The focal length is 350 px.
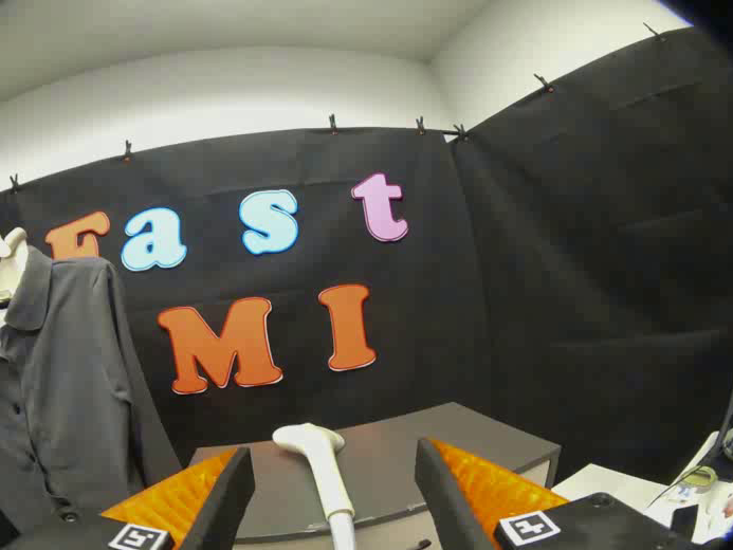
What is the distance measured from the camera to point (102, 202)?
99.8 centimetres

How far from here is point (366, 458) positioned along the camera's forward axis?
0.494 meters

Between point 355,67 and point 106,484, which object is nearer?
point 106,484

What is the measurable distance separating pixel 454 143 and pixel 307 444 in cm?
151.0

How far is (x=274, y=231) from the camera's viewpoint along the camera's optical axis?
3.880 ft

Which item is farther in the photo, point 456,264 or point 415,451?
point 456,264

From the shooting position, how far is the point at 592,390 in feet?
3.103

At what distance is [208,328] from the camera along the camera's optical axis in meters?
1.053

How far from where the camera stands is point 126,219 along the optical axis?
102.0 centimetres

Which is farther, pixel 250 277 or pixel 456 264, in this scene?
pixel 456 264

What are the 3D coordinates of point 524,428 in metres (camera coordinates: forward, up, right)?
(1.198, -0.703, 0.677)

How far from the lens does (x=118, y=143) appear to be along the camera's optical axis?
3.635 ft

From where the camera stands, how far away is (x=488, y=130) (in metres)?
1.286

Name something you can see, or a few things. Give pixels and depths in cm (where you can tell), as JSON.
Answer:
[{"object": "pale mannequin", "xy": [7, 264]}, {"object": "grey cabinet", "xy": [385, 508], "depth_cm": 33.8}]

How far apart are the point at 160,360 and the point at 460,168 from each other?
1.494 metres

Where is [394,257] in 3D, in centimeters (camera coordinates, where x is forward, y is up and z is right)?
(131.5, 7.7, 10.5)

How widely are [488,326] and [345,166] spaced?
0.946 meters

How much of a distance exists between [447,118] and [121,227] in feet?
5.422
